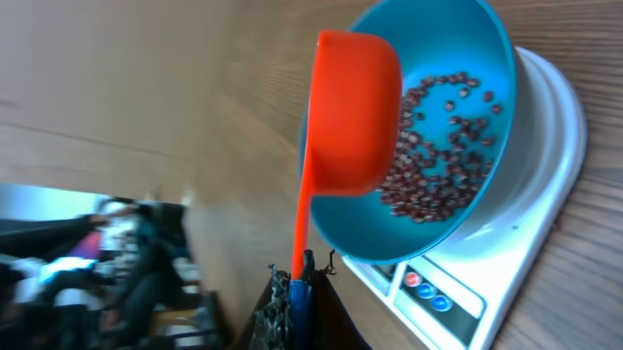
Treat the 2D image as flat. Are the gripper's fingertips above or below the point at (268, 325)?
above
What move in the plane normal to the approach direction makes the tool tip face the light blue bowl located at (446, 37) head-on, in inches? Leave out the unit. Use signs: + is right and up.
(+4, +3)
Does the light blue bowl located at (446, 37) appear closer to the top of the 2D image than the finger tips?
yes
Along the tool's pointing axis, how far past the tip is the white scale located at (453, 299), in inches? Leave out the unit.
4
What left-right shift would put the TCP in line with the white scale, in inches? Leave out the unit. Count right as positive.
+4
